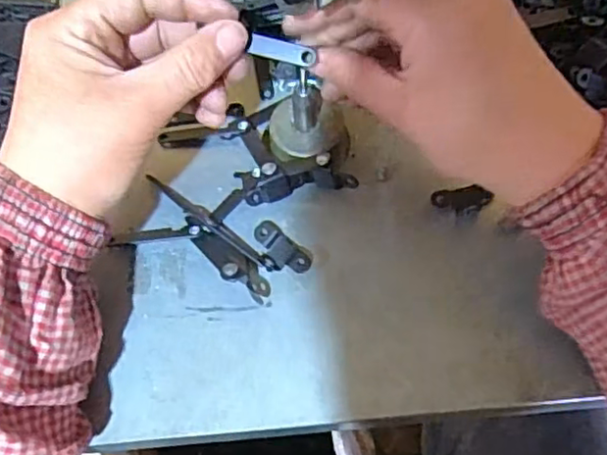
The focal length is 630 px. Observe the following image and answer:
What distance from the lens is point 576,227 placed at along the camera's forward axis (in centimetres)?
24.3

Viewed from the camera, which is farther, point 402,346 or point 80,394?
point 402,346

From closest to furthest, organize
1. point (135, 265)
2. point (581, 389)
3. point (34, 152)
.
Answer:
point (34, 152), point (581, 389), point (135, 265)

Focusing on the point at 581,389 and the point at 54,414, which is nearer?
the point at 54,414

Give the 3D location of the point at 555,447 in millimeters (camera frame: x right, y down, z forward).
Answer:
(187, 163, 468)

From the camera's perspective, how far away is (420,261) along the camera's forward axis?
32.3cm

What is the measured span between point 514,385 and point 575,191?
4.09 inches

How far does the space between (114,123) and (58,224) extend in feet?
0.15

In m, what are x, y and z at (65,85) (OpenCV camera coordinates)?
(-0.094, -0.056, 0.249)

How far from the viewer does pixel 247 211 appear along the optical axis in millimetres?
336

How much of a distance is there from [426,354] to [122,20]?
0.668ft

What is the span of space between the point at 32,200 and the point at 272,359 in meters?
0.13

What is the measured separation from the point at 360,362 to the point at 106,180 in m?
0.14

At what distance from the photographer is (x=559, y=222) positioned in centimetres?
24.7

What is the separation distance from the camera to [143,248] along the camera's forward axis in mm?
329

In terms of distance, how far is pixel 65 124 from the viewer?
9.65 inches

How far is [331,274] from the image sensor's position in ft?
1.05

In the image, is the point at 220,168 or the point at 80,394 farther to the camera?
the point at 220,168

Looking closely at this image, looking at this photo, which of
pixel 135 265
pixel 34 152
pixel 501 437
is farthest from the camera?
pixel 501 437

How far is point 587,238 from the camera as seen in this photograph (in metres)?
0.24

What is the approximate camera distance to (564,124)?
246 mm

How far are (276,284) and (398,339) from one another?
0.217 ft

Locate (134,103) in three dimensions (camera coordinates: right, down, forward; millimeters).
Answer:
(-67, -49, 251)
